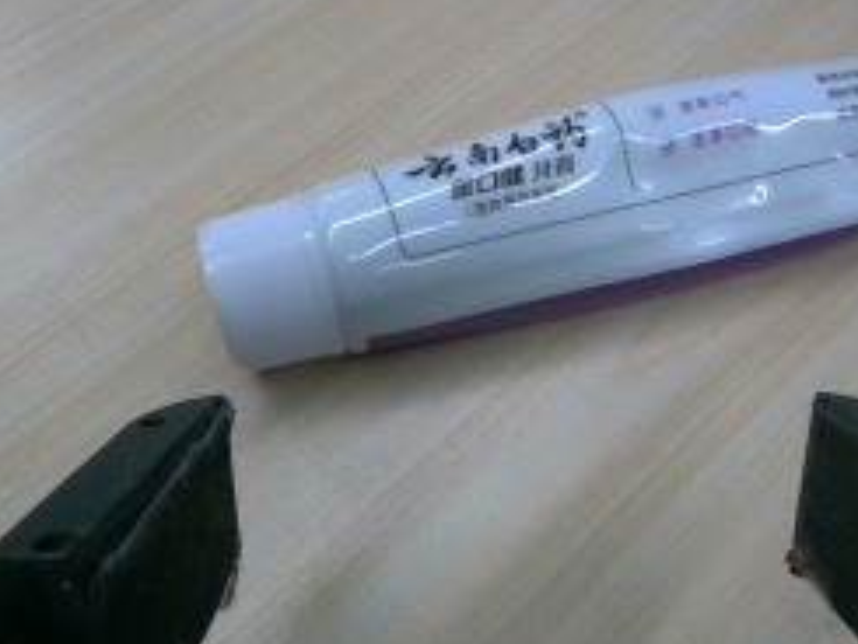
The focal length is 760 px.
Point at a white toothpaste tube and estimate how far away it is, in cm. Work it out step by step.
Location: (579, 211)
Edge pixels: (677, 85), (720, 258)
Size in the image = sqrt((720 - 677)**2 + (258 - 85)**2) = 178 px
Actual size ~ 3.3 cm
Depth = focal length * actual size / size in the image = 760 * 3.3 / 178 = 14.1 cm
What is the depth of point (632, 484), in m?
0.132
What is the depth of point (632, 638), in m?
0.120
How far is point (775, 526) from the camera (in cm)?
12.9
